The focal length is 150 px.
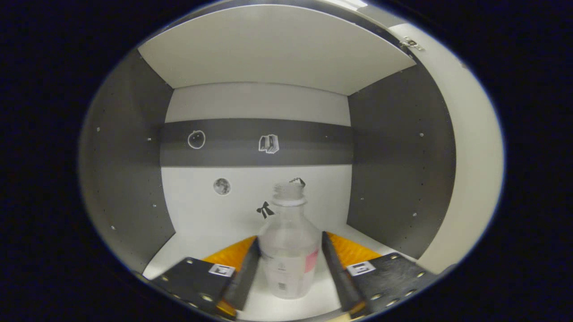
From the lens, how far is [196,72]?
0.676 feet

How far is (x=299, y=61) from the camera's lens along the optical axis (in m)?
0.214

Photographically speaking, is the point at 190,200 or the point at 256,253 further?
the point at 190,200

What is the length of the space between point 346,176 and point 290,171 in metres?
0.164

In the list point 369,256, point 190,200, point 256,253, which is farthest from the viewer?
point 190,200

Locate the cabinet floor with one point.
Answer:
[180,249]

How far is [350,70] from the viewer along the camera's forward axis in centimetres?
22.6

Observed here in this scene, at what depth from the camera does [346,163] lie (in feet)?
1.209

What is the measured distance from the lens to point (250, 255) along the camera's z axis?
0.103m

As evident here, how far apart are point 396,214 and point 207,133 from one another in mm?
457

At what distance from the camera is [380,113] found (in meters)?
0.257

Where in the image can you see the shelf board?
[268, 53]

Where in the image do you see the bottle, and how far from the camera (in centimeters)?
(288, 250), 10.7 centimeters

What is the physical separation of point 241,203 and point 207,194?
0.084 metres

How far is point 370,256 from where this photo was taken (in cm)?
7.5

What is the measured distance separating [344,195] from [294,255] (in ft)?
1.029

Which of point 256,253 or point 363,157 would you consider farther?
point 363,157

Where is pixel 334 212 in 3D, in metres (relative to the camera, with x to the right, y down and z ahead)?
(0.136, 0.157, 0.371)

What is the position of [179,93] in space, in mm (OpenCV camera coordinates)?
(-277, -208, 246)

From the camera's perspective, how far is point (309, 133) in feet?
1.104
